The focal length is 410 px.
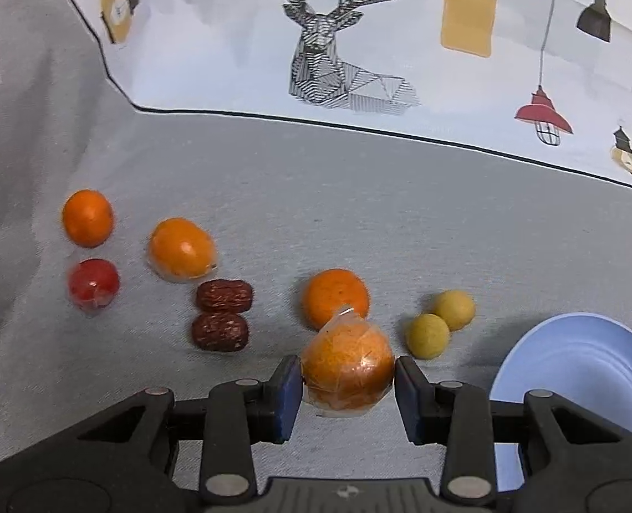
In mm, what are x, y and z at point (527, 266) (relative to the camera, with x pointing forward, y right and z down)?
(296, 166, 7)

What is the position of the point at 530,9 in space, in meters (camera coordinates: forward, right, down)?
(0.362, 0.236, -0.285)

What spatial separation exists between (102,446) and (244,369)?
163 mm

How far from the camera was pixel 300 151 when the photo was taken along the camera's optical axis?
0.327 meters

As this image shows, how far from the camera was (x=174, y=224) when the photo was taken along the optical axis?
23.7 centimetres

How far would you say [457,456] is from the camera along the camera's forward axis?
2.62 inches

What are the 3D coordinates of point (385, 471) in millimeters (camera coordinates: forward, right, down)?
(203, 36, 118)

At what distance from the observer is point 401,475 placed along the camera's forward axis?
0.665 ft

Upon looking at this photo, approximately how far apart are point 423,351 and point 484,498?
0.187 metres

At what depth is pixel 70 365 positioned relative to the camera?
209 millimetres

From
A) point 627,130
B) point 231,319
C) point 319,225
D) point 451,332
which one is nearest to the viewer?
point 231,319

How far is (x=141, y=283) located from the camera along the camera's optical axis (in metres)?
0.246

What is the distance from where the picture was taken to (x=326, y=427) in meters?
0.214

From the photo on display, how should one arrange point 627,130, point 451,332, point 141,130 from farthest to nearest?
point 627,130 → point 141,130 → point 451,332

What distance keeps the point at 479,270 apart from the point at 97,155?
306mm

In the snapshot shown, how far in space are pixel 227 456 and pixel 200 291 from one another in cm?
17.0

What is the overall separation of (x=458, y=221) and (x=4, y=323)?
1.101ft

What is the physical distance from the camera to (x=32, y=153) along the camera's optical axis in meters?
0.221

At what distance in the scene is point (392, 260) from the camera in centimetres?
28.1

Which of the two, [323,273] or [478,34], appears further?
[478,34]

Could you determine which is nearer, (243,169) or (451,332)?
(451,332)

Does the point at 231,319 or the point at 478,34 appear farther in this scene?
the point at 478,34

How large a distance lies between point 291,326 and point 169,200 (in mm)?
128
